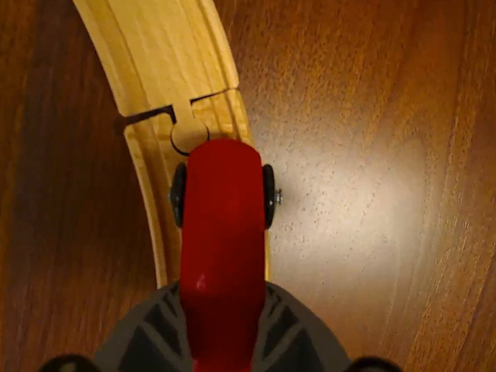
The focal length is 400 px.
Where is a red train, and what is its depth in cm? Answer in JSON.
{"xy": [222, 234], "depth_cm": 10.8}
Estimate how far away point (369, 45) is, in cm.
14.0
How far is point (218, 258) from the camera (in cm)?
10.6
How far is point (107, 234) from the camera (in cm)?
14.5
